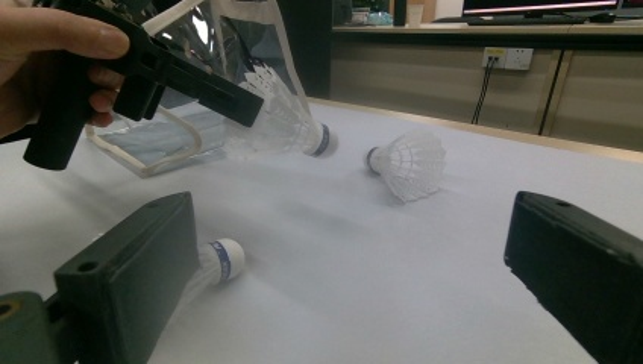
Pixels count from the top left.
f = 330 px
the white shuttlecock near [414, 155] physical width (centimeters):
6.3
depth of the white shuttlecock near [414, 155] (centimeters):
30.1
